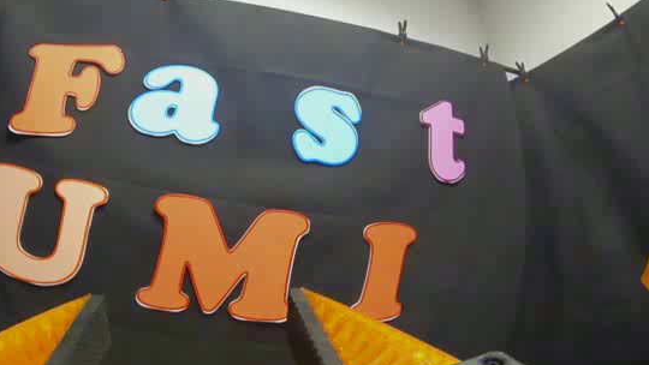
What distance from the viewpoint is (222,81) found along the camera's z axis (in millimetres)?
865

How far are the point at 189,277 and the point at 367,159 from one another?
506mm

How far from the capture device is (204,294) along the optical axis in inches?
29.34

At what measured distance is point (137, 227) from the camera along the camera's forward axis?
0.726m

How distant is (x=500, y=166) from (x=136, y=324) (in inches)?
39.85

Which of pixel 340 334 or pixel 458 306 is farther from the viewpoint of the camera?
pixel 458 306

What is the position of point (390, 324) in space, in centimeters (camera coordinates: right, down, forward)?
(18.1, 38.0, 85.9)

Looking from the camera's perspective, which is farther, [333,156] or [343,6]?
[343,6]

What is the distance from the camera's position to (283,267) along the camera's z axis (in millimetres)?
809

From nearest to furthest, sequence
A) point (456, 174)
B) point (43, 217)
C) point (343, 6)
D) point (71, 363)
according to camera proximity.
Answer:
point (71, 363) < point (43, 217) < point (456, 174) < point (343, 6)

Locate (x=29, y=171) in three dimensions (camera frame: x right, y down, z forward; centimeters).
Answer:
(-63.7, -0.7, 66.4)

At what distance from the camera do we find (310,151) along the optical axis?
885 mm

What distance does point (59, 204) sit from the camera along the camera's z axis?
67.7 cm

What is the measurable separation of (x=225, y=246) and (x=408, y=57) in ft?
2.532

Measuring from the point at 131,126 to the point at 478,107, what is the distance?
0.957m

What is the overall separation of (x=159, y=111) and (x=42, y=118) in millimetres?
286

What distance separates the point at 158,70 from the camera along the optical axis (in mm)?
816

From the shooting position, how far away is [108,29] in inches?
31.58

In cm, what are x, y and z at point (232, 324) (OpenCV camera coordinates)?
(-17.0, 35.3, 76.9)

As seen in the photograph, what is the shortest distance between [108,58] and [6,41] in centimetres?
32.1

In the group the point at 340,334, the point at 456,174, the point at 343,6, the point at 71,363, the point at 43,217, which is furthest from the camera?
the point at 343,6

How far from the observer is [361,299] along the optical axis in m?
0.854
